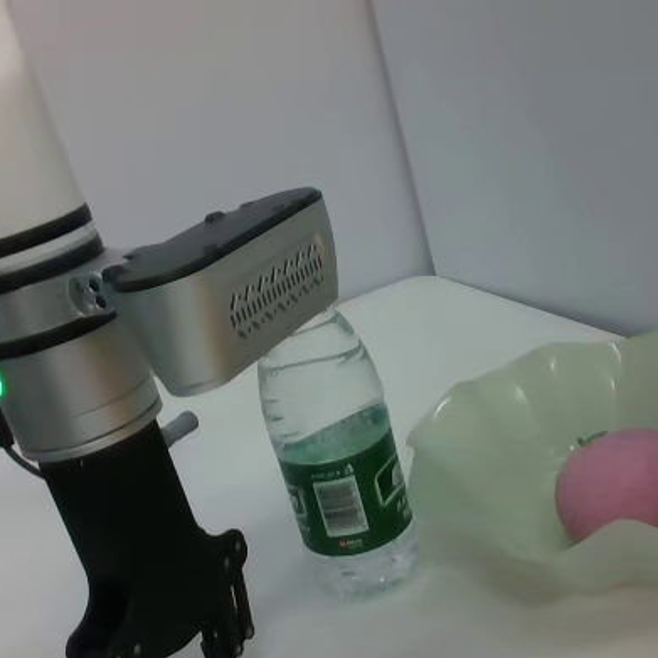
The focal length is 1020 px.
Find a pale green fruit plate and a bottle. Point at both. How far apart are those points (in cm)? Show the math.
Pale green fruit plate: pixel (498, 463), depth ≈ 57.0 cm
Bottle: pixel (342, 458), depth ≈ 48.6 cm
Offset across the image ≈ 8.7 cm
Depth offset = 57.0 − 48.6 = 8.4 cm
Total distance = √(offset across the image² + depth offset²) = √(8.7² + 8.4²) = 12.1 cm
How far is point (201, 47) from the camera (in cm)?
85.1
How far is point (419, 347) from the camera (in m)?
0.822
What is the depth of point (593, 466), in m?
0.482
